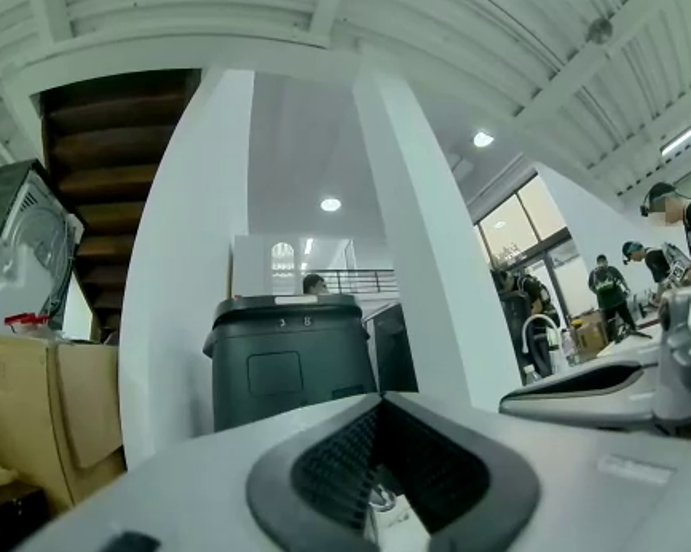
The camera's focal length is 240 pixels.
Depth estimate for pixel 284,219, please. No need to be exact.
about 20 feet
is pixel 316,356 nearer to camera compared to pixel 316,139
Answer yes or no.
yes
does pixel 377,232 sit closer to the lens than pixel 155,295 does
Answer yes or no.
no
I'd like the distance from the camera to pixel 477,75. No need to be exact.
about 4 feet
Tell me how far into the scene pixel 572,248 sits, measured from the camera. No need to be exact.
about 13 feet
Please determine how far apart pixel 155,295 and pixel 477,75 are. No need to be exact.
about 8 feet
